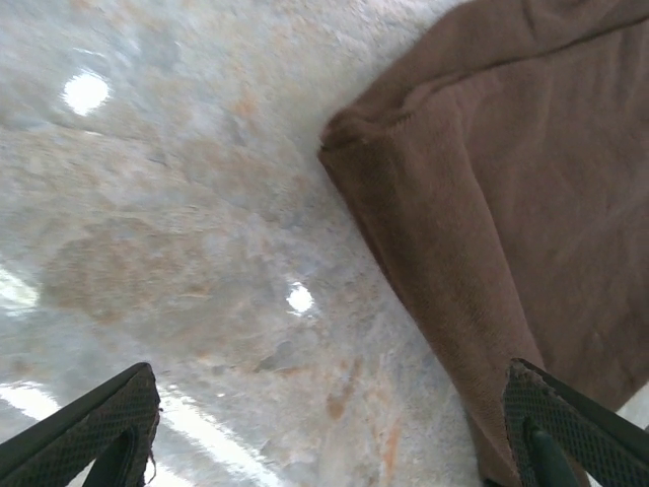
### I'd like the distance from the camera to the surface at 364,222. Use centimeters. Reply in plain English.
The picture puts the surface at 364,222 at a depth of 17.2 centimetres.

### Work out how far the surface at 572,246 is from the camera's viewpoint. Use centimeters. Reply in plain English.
The camera sees the surface at 572,246 at a depth of 24.5 centimetres.

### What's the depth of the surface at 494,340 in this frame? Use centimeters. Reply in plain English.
The depth at the surface at 494,340 is 18.0 centimetres.

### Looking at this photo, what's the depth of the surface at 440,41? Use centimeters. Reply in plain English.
From the viewpoint of this photo, the surface at 440,41 is 19.2 centimetres away.

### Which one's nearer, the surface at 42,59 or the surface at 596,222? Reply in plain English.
Checking the surface at 42,59 against the surface at 596,222, the one with less depth is the surface at 42,59.

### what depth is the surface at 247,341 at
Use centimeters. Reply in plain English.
The range from the camera to the surface at 247,341 is 16.6 centimetres.

